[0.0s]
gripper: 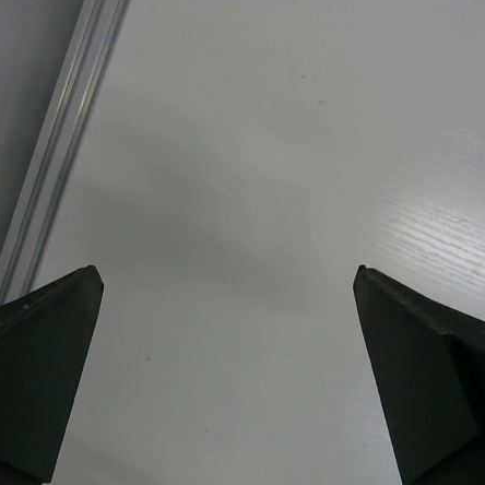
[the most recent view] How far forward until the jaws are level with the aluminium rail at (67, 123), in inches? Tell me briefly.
About 8.0 inches.
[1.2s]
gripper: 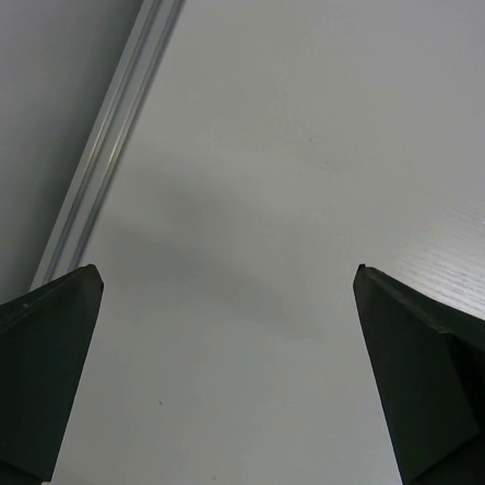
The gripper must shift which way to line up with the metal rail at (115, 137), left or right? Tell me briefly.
The answer is left.
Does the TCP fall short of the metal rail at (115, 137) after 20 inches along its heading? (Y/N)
N
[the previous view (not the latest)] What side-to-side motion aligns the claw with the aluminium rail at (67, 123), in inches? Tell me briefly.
Best guess: 5.3 inches left.
